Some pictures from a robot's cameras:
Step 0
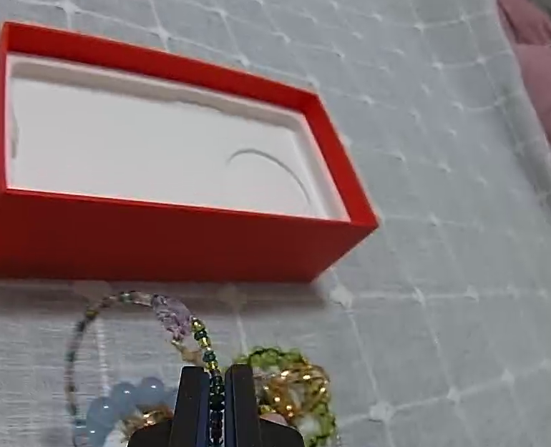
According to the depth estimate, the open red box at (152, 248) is 21.2cm from the camera.
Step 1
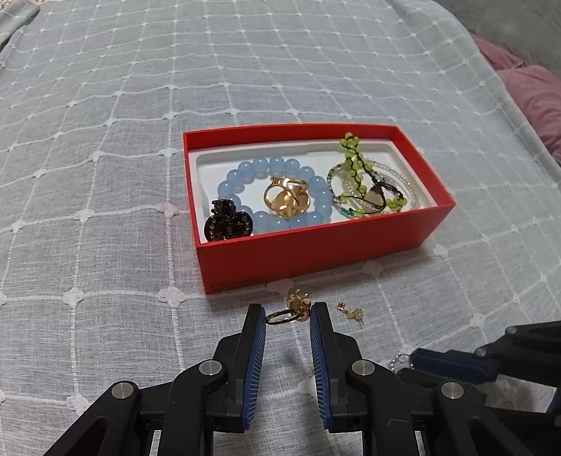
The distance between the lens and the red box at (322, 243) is 16.8cm.
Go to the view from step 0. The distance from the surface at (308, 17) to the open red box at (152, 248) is 43.1cm.
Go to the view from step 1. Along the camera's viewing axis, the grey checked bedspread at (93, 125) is 26.6cm out.
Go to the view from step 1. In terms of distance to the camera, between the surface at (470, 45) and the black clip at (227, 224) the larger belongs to the surface at (470, 45).
